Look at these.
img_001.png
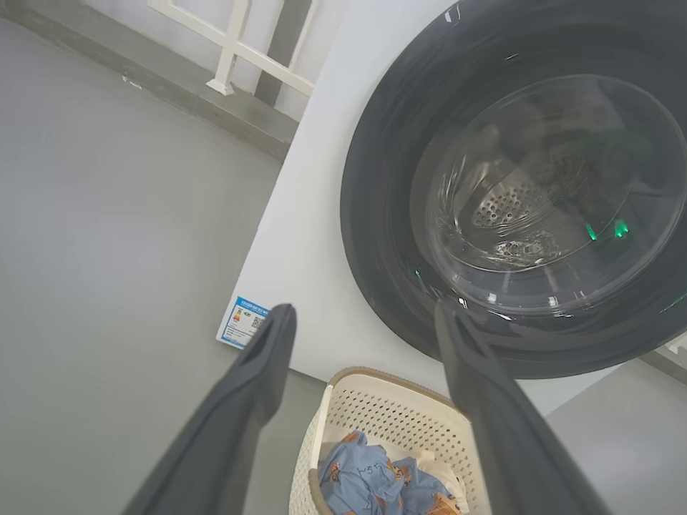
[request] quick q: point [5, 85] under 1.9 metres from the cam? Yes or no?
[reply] yes
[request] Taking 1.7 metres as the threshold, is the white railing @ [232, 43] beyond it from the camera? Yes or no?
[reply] no
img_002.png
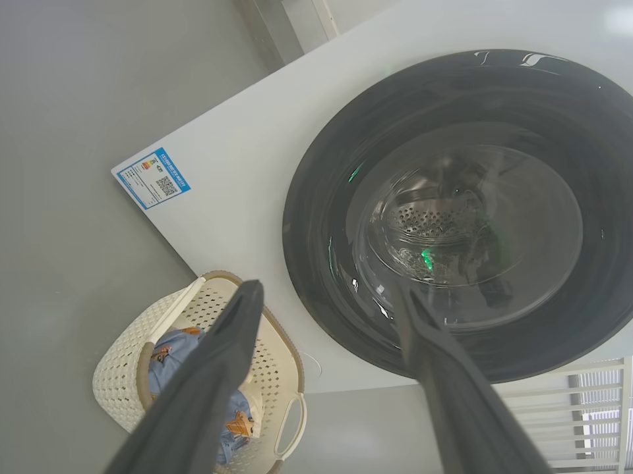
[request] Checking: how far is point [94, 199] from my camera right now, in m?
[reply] 0.488 metres
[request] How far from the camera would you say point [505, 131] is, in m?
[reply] 0.335 metres
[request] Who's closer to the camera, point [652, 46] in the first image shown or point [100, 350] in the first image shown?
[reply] point [652, 46] in the first image shown
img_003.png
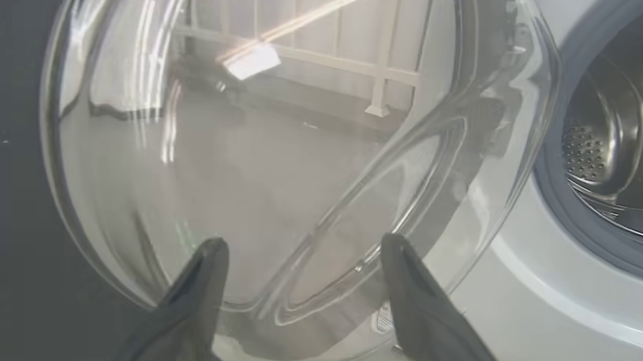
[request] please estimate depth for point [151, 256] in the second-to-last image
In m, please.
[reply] 0.545 metres
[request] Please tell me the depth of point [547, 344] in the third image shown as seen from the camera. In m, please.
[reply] 0.488 metres
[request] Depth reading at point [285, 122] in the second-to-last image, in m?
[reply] 0.390 metres
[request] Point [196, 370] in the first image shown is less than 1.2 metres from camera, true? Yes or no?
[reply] yes
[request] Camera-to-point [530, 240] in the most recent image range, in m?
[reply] 0.457 metres
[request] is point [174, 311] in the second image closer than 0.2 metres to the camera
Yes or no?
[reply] no
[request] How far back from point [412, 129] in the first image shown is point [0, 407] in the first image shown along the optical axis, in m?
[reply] 0.079 metres
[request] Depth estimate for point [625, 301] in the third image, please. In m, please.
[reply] 0.433 metres
